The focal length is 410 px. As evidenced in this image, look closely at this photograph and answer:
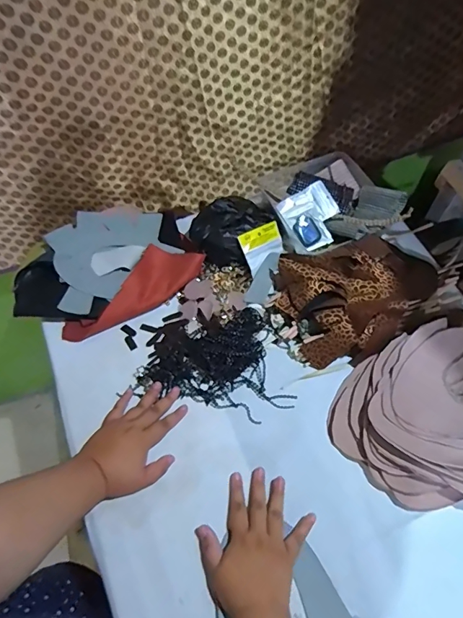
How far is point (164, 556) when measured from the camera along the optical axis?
0.537 m

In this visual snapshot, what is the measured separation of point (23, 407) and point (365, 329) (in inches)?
49.59

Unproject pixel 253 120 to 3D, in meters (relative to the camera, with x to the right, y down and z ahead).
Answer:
(0.041, -0.353, 0.766)

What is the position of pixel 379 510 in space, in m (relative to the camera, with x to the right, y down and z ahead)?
(0.203, 0.276, 0.568)

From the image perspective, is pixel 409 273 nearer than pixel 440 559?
No

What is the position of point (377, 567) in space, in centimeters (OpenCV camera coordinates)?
(18.9, 33.4, 53.7)

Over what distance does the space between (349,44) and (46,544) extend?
837 millimetres

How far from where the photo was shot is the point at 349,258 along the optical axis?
2.219ft

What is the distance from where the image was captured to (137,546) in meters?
0.539

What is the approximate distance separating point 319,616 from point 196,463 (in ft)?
0.778

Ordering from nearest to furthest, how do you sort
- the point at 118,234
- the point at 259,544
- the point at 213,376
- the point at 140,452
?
1. the point at 259,544
2. the point at 140,452
3. the point at 213,376
4. the point at 118,234

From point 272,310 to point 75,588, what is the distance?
547mm

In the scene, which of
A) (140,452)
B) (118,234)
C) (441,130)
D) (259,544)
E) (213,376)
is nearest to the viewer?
(259,544)

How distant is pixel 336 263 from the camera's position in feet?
2.179

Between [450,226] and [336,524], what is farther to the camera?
[450,226]

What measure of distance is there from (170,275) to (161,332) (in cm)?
10.3

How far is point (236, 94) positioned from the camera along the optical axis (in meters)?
0.710

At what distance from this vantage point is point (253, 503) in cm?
55.5

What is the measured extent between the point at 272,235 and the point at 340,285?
14.8cm

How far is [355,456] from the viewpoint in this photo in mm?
589

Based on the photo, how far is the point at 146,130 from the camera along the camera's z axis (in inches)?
28.06

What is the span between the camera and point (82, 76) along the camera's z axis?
1.948 feet

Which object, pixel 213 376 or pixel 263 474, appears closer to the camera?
pixel 263 474
